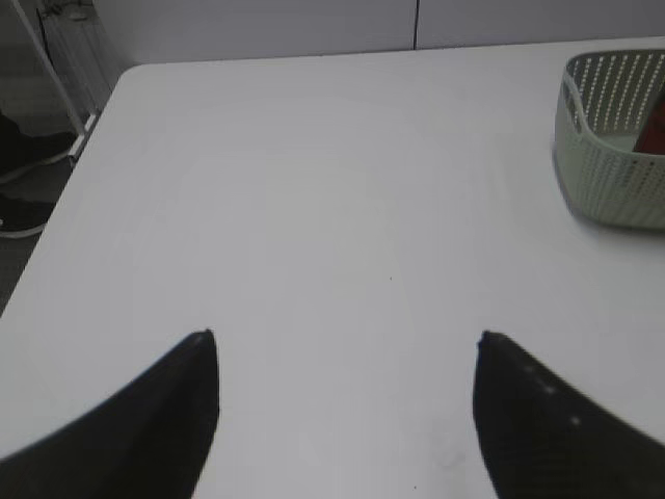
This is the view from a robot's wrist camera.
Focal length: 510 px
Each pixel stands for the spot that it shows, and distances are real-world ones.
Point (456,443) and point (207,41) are 21.9 inches apart.
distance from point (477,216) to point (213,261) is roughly 9.7 inches
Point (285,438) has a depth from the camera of 13.6 inches.
